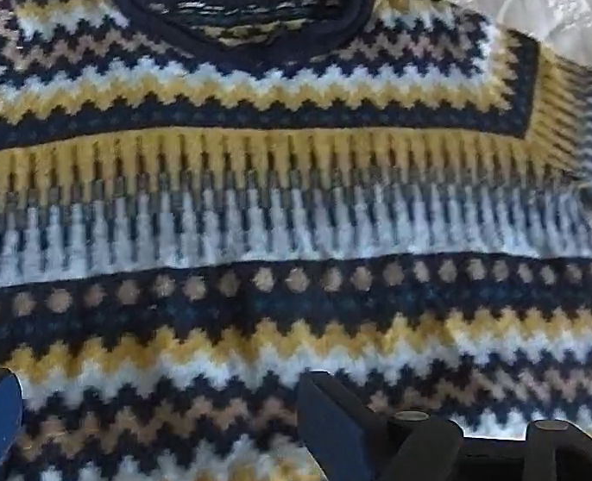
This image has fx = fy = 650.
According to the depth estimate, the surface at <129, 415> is twenty-seven centimetres from the camera.
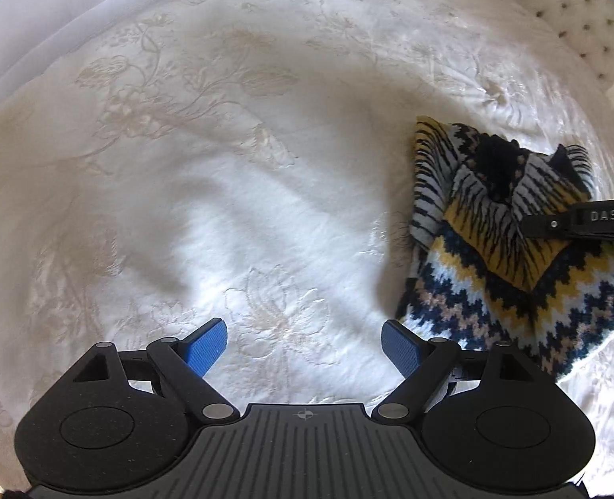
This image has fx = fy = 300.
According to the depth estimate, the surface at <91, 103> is nineteen centimetres from the camera.
